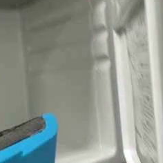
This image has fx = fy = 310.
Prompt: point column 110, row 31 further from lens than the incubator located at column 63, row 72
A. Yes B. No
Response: B.

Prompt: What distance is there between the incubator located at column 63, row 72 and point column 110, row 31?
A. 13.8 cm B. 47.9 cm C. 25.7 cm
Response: A.

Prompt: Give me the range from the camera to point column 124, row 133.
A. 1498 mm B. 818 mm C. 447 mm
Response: C.

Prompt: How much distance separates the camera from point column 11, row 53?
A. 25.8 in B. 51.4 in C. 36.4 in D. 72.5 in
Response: A.

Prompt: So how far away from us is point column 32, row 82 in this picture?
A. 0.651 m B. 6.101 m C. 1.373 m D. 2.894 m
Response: A.

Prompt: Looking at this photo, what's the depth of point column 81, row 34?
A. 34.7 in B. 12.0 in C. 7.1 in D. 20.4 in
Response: D.

